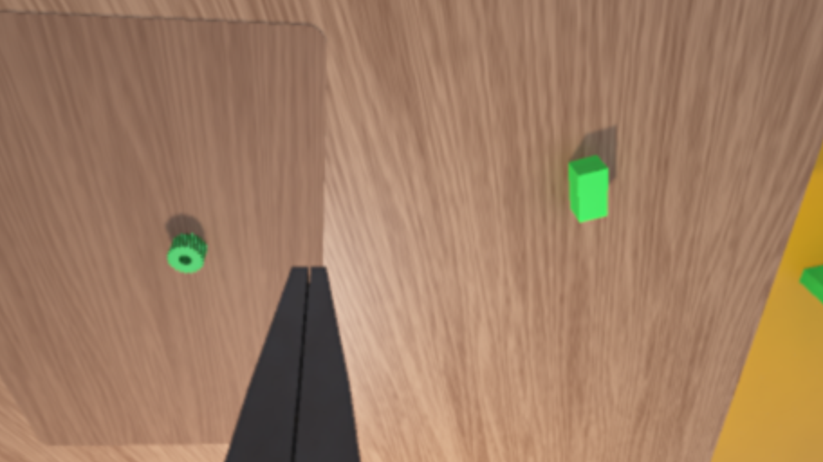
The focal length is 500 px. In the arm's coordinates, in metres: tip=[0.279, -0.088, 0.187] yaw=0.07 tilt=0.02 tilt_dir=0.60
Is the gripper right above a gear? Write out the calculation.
Gear: at (186, 253)
Going straight down, the gripper lands at: (320, 41)
Offset right in the picture ≈ -0.118 m
Offset up in the picture ≈ -0.173 m
Picture right, in the arm's axes = (cos(yaw), sin(yaw)) = (cos(0.07), sin(0.07)) = (0.998, 0.070)
Picture up, in the arm's axes = (-sin(yaw), cos(yaw)) = (-0.070, 0.998)
Move = offset right × picture right + offset up × picture up = -0.118 × (0.998, 0.070) + (-0.173) × (-0.070, 0.998) = (-0.106, -0.181) m
New position = tip + move = (0.279, -0.088) + (-0.106, -0.181) = (0.173, -0.269) m
Distance to move = √((-0.106)² + (-0.181)²) = 0.210 m
Lined up (within 0.02 m)? 0.210 ≥ 0.02, so no
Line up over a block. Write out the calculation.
Block: at (589, 188)
Going straight down, the gripper lands at: (320, 41)
Offset right in the picture ≈ 0.213 m
Offset up in the picture ≈ -0.110 m
Picture right, in the arm's axes = (cos(yaw), sin(yaw)) = (cos(0.07), sin(0.07)) = (0.998, 0.070)
Picture up, in the arm's axes = (-sin(yaw), cos(yaw)) = (-0.070, 0.998)
Move = offset right × picture right + offset up × picture up = 0.213 × (0.998, 0.070) + (-0.110) × (-0.070, 0.998) = (0.220, -0.095) m
New position = tip + move = (0.279, -0.088) + (0.220, -0.095) = (0.499, -0.183) m
Distance to move = √(0.220² + (-0.095)²) = 0.240 m
Lined up before moving (within 0.02 m)? 0.240 ≥ 0.02, so no
